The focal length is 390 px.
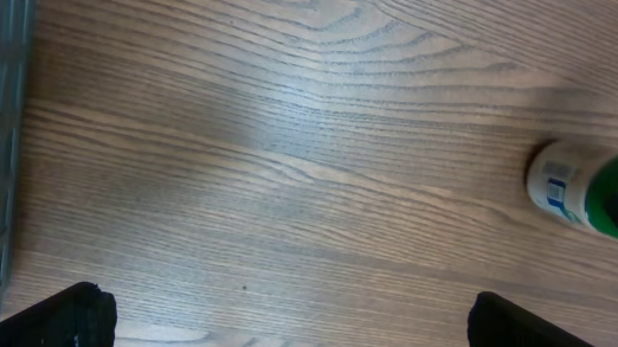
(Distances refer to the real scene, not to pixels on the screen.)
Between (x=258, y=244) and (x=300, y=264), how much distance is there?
0.04 metres

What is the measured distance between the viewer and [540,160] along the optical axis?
0.35 meters

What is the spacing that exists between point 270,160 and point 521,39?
0.23 metres

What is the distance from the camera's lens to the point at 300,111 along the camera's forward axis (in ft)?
0.97

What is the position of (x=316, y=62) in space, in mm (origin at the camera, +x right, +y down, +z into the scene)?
(5, -84, 290)

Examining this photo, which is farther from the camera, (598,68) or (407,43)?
(598,68)

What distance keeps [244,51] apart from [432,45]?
0.489ft

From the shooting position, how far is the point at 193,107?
0.28 metres

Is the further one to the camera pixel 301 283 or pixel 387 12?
pixel 301 283

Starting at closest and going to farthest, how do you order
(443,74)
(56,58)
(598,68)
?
(56,58) → (443,74) → (598,68)

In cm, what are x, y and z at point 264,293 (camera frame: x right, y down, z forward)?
(-3.8, 10.2, 32.6)

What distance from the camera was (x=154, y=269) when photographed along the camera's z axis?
0.30 meters

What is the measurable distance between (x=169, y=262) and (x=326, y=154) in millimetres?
151

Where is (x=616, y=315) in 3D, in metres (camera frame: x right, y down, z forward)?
(0.333, 0.155, 0.433)

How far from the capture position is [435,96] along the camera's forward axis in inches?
12.61

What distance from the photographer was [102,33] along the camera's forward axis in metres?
0.25

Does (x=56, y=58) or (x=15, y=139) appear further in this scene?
(x=56, y=58)

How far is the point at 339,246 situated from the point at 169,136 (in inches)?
6.51

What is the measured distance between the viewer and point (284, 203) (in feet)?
1.02

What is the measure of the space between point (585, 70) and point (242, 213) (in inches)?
12.77

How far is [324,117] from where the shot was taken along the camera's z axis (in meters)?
0.30

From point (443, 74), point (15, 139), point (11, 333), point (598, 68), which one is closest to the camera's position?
point (11, 333)

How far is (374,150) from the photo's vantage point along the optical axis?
318 mm
